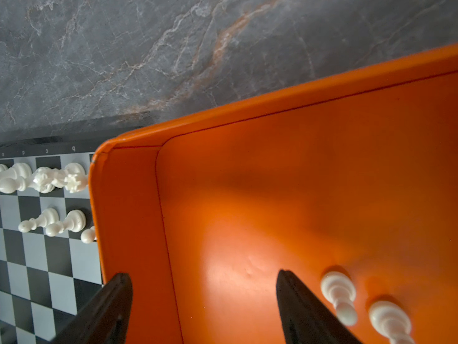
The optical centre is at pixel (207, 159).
Prompt: In centimetres, how far is the tiny white plastic pawn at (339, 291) from the fingertips along x, y and z, given camera axes x right, y forward, z up? Positive values mean it lies in that axis's positive direction from the fingertips.
Response: (6.9, 1.0, -1.0)

